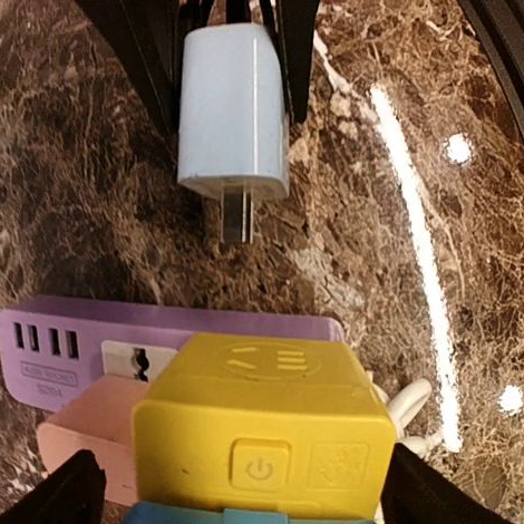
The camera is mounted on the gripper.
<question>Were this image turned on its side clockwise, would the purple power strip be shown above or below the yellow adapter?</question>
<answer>Above.</answer>
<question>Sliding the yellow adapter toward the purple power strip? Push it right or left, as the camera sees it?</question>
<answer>Left.</answer>
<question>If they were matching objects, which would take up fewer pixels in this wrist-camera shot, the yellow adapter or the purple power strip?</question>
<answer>The purple power strip.</answer>
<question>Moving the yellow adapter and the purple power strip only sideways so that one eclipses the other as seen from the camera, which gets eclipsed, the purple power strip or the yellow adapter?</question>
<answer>The purple power strip.</answer>
